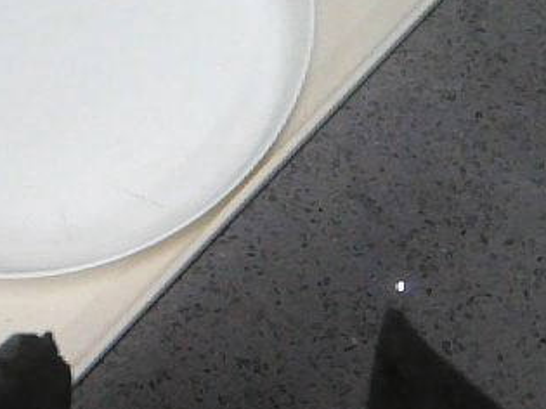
<question>What depth does the camera see pixel (56, 226) at, in m? Number only.</question>
<answer>0.274</answer>
<question>Give me the depth of pixel (70, 347). [m] Number only.</question>
<answer>0.260</answer>
<question>How much distance separates the camera from pixel (536, 248), in m? Number only.</question>
<answer>0.270</answer>
<question>Guess how far pixel (468, 333) is from the lens. [m] Number only.</question>
<answer>0.261</answer>
<question>What's the distance from my viewpoint to pixel (120, 132), in m? Number only.</question>
<answer>0.288</answer>
<question>Quick one: depth of pixel (80, 90), in m? Number only.</question>
<answer>0.295</answer>
<question>Distance of pixel (255, 364) from the lens, in m? Number only.</question>
<answer>0.259</answer>
<question>In the actual world, pixel (536, 248) is how far from pixel (468, 333), in m? Number only.</question>
<answer>0.035</answer>
